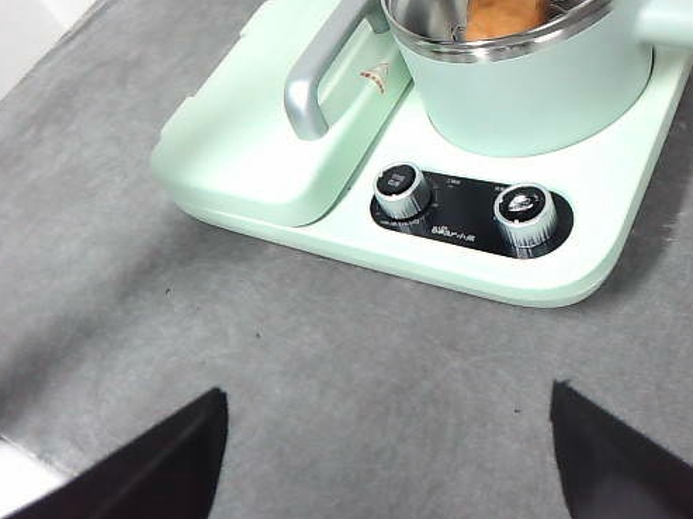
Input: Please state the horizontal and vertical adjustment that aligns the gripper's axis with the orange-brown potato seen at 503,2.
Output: Right 6.5 cm; up 7.6 cm
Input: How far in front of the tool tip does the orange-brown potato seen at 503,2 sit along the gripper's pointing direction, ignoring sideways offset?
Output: 28.4 cm
